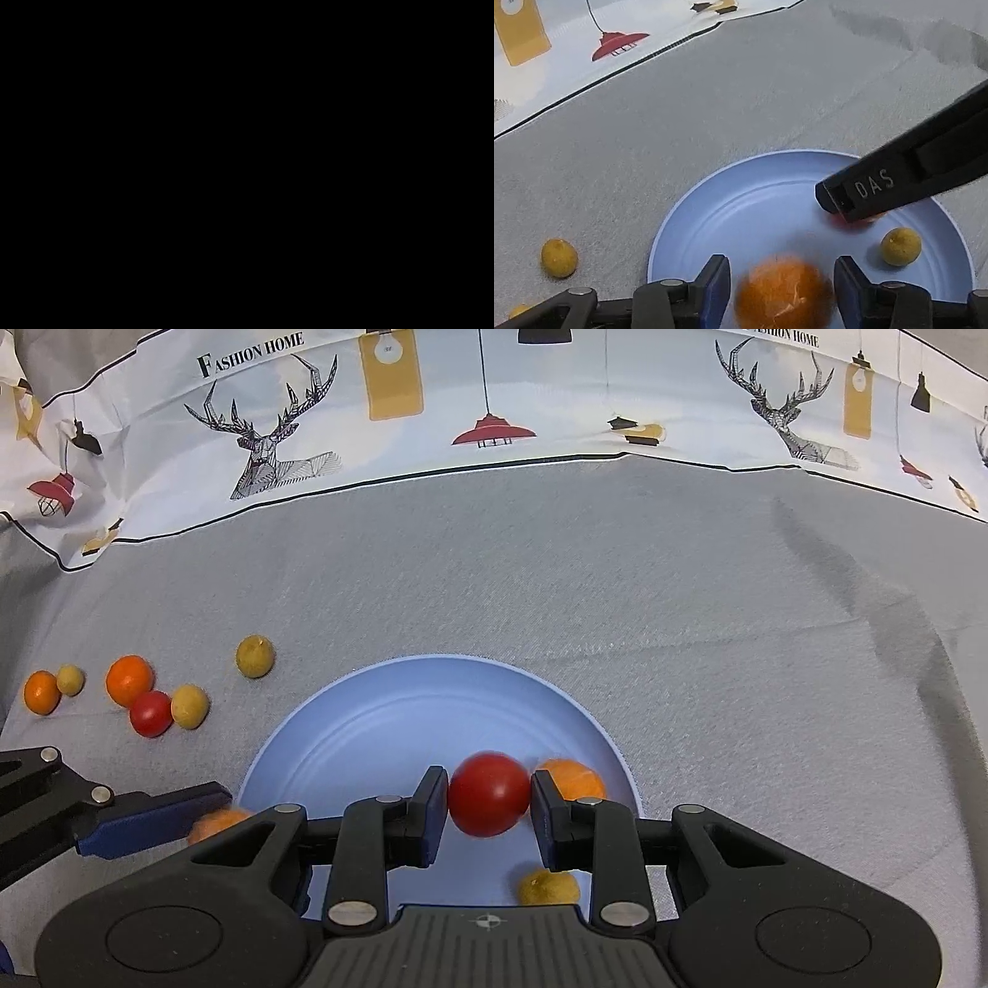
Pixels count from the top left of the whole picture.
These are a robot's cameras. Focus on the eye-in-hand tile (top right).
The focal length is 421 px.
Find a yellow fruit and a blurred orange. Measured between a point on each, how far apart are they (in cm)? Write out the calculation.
Yellow fruit: pixel (900, 247), depth ≈ 26.1 cm
Blurred orange: pixel (784, 305), depth ≈ 13.2 cm
Difference across the image ≈ 7.5 cm
Depth difference = 26.1 - 13.2 = 12.9 cm
Total distance = √(difference across the image² + depth difference²) = √(7.5² + 12.9²) = 14.9 cm
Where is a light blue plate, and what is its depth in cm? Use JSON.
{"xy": [695, 204], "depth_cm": 28.5}
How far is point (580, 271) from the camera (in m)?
0.27
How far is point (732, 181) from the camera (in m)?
0.31
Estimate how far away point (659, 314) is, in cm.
8.5
